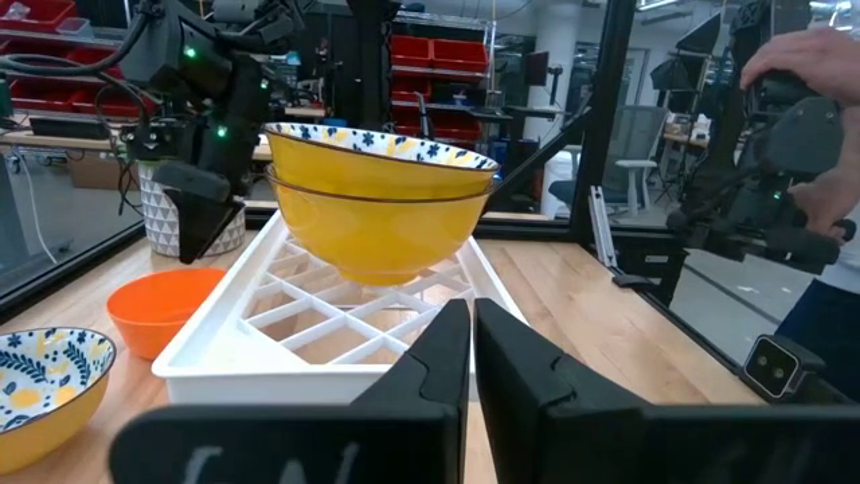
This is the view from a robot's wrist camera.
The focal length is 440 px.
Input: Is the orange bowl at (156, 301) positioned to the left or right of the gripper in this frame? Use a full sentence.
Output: The lateral correction needed for the orange bowl at (156, 301) is to the left.
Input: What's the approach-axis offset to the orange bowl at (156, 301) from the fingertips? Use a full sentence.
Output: The approach depth from the fingertips to the orange bowl at (156, 301) is about 289 mm.
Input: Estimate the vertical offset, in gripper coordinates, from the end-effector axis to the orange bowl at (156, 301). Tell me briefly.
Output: Move the gripper 144 mm down.
